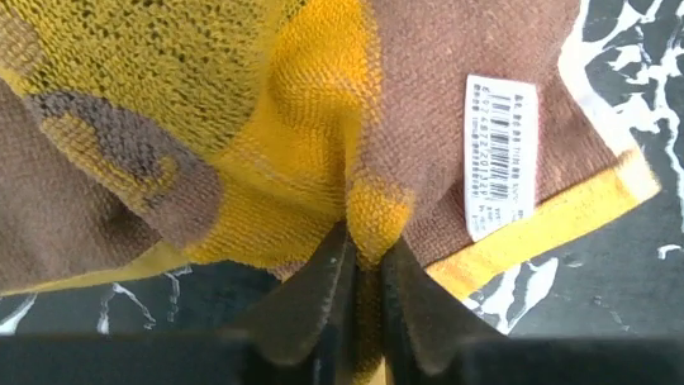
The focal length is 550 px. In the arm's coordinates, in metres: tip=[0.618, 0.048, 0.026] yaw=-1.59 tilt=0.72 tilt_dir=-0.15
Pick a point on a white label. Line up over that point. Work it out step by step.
White label: pixel (499, 99)
Spot straight below the gripper: (368, 232)
Gap right in the image ≈ 0.028 m
Gap up in the image ≈ 0.038 m
Image right, in the arm's axes = (cos(yaw), sin(yaw)) = (cos(-1.59), sin(-1.59)) = (-0.019, -1.000)
Image up, in the arm's axes = (-sin(yaw), cos(yaw)) = (1.000, -0.019)
Move = gap right · image right + gap up · image up = 0.028 · (-0.019, -1.000) + 0.038 · (1.000, -0.019) = (0.037, -0.029) m
Target = tip + move = (0.618, 0.048) + (0.037, -0.029) = (0.655, 0.019) m
Length of the move = √(0.037² + (-0.029)²) = 0.047 m
Lined up to begin with (within 0.02 m)? 0.047 ≥ 0.02, so no
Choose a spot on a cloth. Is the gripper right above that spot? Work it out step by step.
Cloth: pixel (171, 38)
Spot straight below the gripper: (368, 232)
Gap right in the image ≈ -0.043 m
Gap up in the image ≈ 0.050 m
Image right, in the arm's axes = (cos(yaw), sin(yaw)) = (cos(-1.59), sin(-1.59)) = (-0.019, -1.000)
Image up, in the arm's axes = (-sin(yaw), cos(yaw)) = (1.000, -0.019)
Move = gap right · image right + gap up · image up = -0.043 · (-0.019, -1.000) + 0.050 · (1.000, -0.019) = (0.051, 0.042) m
Target = tip + move = (0.618, 0.048) + (0.051, 0.042) = (0.669, 0.090) m
Length of the move = √(0.051² + 0.042²) = 0.066 m
Lined up (within 0.02 m)? 0.066 ≥ 0.02, so no
